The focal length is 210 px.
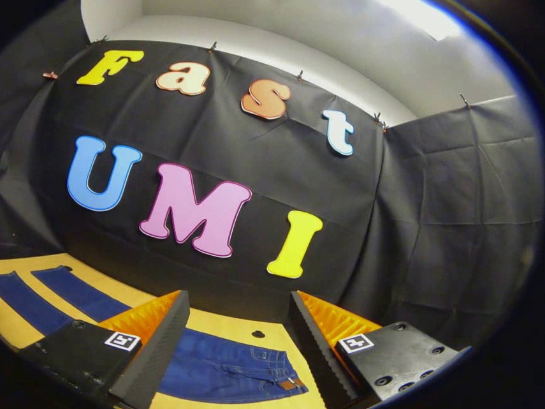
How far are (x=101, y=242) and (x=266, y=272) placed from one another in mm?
626

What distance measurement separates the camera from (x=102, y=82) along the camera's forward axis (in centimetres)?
49.7

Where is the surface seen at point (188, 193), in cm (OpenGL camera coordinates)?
(-26.7, 3.9, -60.9)

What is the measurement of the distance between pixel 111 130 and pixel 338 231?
1009 millimetres

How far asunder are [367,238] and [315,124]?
24.27 inches

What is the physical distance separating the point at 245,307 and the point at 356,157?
0.870m

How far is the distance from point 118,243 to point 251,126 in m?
0.687

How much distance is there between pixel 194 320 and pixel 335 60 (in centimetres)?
229.6

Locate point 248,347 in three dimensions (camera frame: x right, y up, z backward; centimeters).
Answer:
(-5.2, -52.0, -49.8)

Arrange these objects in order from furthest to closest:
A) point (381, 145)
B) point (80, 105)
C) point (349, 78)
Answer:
point (349, 78) → point (381, 145) → point (80, 105)

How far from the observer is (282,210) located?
2.364ft

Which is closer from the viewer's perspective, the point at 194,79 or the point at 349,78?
the point at 194,79

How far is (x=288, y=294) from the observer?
2.439 feet

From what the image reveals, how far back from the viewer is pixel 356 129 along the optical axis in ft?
2.952

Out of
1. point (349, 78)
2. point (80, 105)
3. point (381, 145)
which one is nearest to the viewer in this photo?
point (80, 105)

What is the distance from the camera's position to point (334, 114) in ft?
2.779

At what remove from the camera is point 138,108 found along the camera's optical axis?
0.565 metres

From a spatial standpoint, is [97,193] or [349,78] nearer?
[97,193]

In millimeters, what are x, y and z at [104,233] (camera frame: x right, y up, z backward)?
(-578, -120, -527)

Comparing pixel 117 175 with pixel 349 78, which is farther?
pixel 349 78

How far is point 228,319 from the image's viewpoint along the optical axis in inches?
26.16

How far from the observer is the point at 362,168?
34.76 inches

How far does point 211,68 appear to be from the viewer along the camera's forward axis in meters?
0.670
